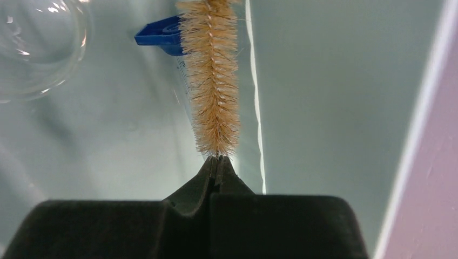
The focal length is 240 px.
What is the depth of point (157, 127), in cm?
19.1
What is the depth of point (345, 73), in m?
0.113
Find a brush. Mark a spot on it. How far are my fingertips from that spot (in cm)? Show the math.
Where the fingertips would meet: at (217, 159), depth ≈ 14.9 cm
Brush: at (209, 17), depth ≈ 10.8 cm
Ahead = object depth − fingertip depth = 10.8 − 14.9 = -4.1 cm
Right of the fingertips ≈ -0.2 cm
Down from the fingertips ≈ -7.1 cm
Distance = √(ahead² + right² + down²) = √((-4.1)² + (-0.2)² + (-7.1)²) = 8.2 cm
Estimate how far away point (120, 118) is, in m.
0.174
